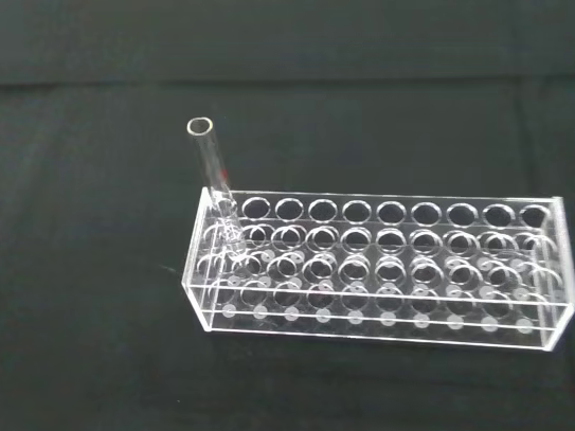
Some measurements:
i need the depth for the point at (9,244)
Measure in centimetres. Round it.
56 centimetres

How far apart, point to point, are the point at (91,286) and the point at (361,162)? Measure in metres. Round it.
0.25 metres

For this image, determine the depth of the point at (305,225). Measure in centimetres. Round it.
46 centimetres

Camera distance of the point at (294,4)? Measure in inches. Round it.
28 inches

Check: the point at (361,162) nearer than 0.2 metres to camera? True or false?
False

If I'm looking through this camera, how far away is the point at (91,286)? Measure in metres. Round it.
0.53 metres

